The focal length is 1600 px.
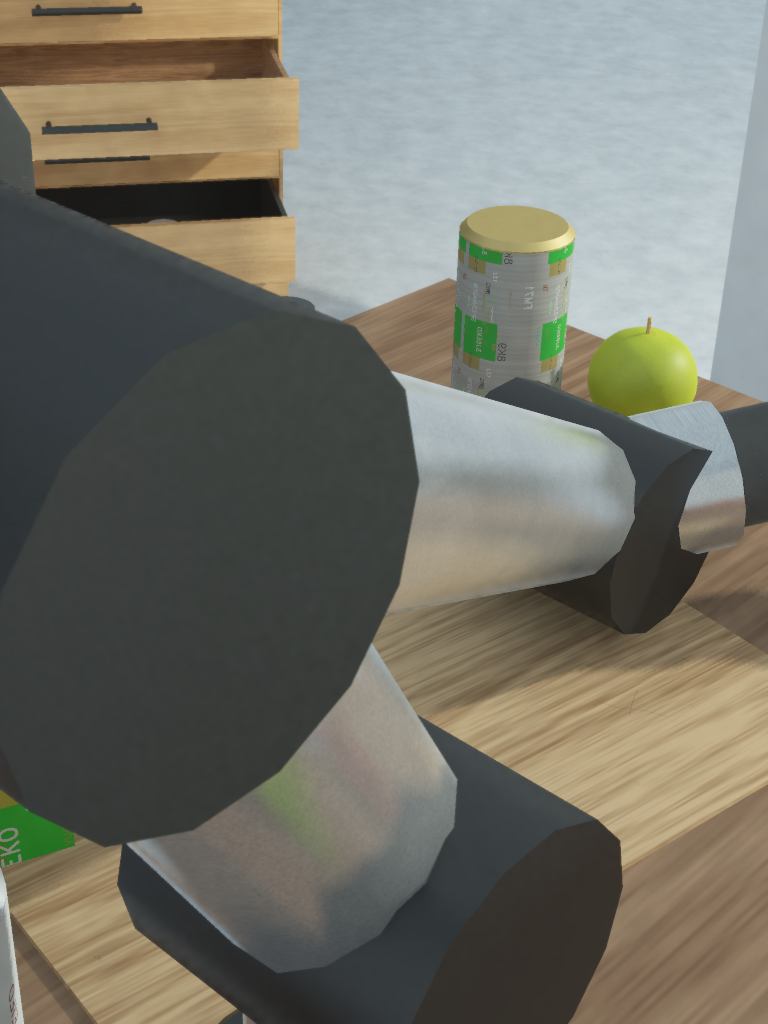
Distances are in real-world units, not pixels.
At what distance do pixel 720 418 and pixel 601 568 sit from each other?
100 mm

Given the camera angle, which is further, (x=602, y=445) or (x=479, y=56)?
(x=479, y=56)

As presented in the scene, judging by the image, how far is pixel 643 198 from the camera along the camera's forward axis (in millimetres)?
3205

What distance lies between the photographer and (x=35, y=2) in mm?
2365

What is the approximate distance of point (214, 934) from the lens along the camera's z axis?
1.363 feet

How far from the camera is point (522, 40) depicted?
4.196m

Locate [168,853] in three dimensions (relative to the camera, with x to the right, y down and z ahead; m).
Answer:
(-0.046, 0.073, 0.342)

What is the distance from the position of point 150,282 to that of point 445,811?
183 millimetres

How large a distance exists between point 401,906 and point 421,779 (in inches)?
1.34

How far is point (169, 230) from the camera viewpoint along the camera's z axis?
241.6cm

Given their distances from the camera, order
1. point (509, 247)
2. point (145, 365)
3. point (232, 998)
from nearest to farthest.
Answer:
point (145, 365) < point (232, 998) < point (509, 247)

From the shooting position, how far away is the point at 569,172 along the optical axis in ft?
10.910

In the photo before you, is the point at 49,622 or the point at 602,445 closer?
the point at 49,622

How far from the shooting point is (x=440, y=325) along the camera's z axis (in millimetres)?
1079

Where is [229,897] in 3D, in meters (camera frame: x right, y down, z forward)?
(-0.035, 0.087, 0.359)

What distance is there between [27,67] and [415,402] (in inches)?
89.58

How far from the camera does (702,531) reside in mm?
753
